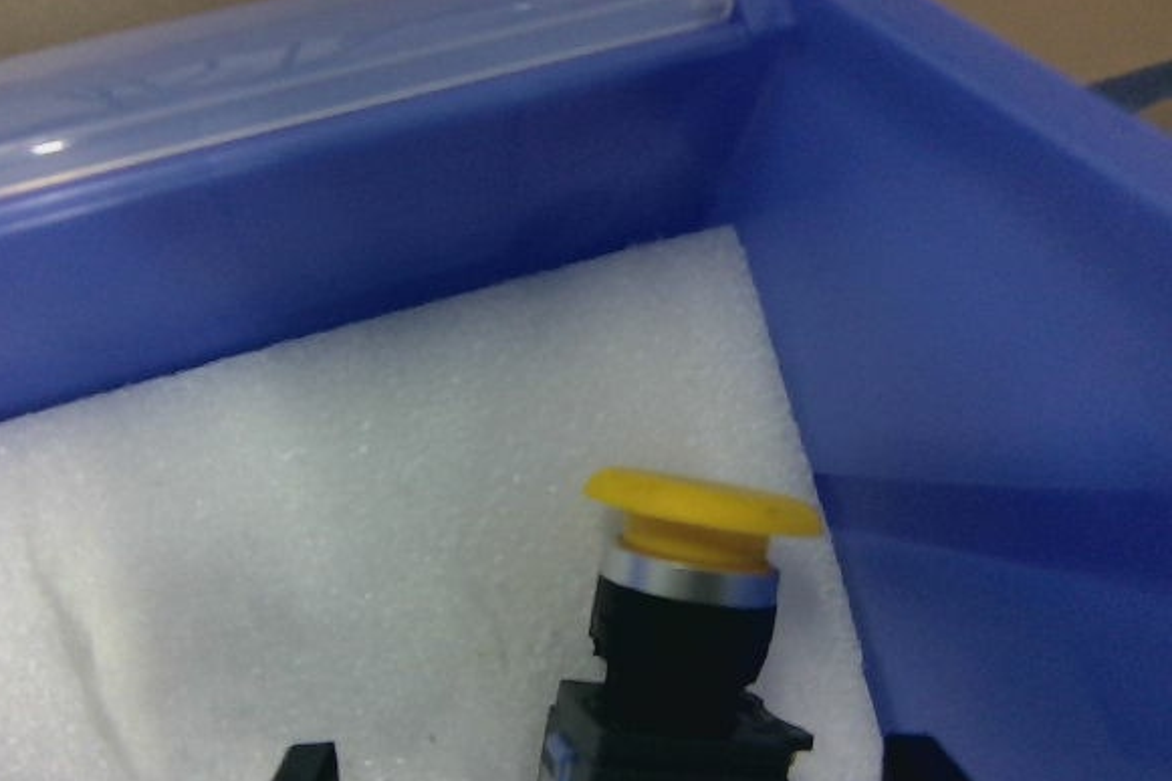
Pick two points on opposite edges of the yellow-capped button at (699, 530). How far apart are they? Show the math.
Real size ≈ 1.3 cm
Endpoints: (693, 566), (709, 481)
Apparent size = √((709 − 693)² + (566 − 481)²) = 86 px
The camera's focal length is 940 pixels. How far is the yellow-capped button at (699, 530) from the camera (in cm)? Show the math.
Distance from the camera = focal length × real size / apparent size = 940 × 1.3 / 86 = 14.2 cm
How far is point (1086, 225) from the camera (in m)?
0.101
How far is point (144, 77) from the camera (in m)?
0.134
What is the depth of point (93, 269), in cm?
13.3
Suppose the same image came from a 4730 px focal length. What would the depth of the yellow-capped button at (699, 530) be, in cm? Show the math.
Distance from the camera = focal length × real size / apparent size = 4730 × 1.3 / 86 = 71.5 cm
